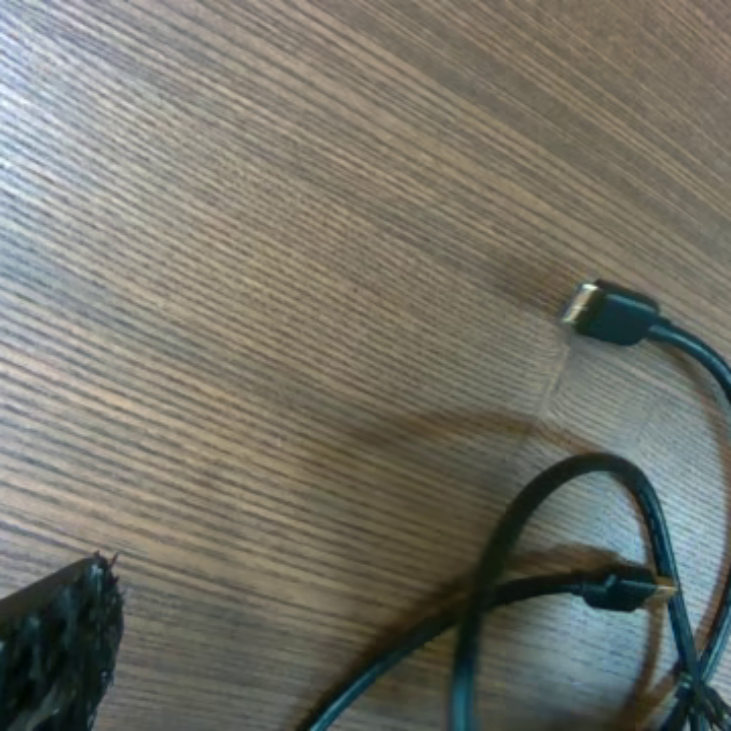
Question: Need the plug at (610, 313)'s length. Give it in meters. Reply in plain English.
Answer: 0.026m, roughly.

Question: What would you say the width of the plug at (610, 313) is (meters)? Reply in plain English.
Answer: I'd say 0.016m.

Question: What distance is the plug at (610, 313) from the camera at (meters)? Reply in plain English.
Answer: Approximately 0.192m.

